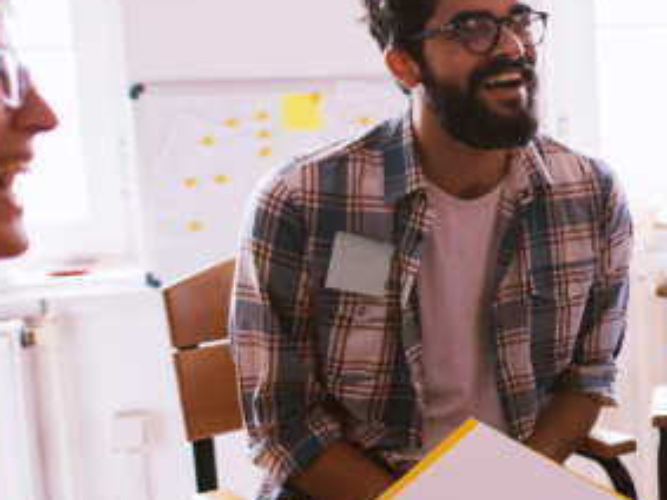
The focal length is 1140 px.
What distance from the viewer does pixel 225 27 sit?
274 cm

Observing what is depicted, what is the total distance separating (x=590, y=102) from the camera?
9.70 feet

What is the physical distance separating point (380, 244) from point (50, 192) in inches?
66.7

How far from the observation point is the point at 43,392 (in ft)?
9.61

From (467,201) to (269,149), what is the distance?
3.43ft

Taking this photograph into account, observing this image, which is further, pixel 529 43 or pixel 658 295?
pixel 658 295

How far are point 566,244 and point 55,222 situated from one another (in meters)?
1.77

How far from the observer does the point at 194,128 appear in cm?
277

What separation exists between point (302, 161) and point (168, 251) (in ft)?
3.63

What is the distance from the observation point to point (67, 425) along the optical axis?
2.92 meters

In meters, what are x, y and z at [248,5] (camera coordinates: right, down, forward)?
(-0.17, -0.55, 2.72)

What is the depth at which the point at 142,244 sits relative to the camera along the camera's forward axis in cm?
292

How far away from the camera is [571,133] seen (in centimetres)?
294

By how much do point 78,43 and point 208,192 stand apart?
593mm

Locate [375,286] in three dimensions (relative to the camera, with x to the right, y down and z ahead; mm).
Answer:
(67, 54, 1726)

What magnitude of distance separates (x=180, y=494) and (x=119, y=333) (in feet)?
1.41

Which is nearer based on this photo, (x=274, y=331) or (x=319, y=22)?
(x=274, y=331)

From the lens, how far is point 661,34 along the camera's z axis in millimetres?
2977

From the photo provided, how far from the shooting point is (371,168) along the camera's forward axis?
69.6 inches

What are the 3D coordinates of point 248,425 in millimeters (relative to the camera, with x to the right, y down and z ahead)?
(-114, 259, 1772)

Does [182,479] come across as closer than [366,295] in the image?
No
